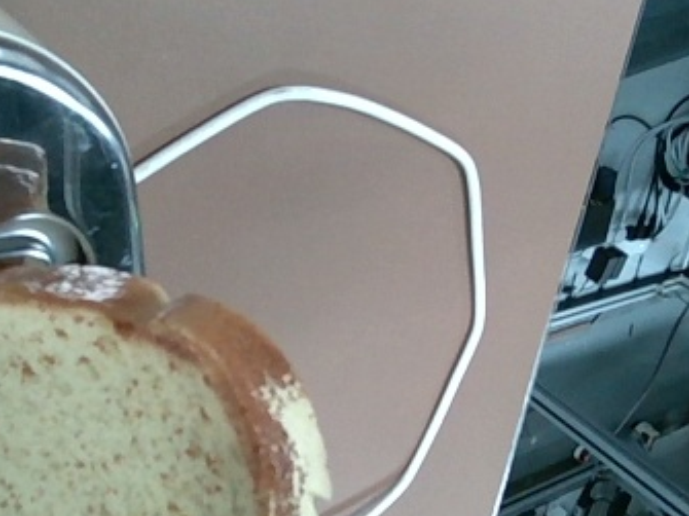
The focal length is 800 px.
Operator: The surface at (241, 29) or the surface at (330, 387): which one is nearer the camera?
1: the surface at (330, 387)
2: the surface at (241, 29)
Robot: 2
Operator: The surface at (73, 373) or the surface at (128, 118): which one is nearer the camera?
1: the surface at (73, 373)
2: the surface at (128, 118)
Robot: 1
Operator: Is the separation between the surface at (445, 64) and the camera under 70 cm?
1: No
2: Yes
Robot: 2
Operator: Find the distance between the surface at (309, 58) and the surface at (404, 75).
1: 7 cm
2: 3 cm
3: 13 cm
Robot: 1
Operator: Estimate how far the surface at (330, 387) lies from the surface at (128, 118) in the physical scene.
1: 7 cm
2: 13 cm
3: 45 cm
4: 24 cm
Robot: 4
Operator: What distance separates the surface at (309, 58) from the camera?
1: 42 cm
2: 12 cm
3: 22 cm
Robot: 1
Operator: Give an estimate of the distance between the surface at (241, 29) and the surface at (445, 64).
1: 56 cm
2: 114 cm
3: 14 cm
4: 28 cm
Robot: 3
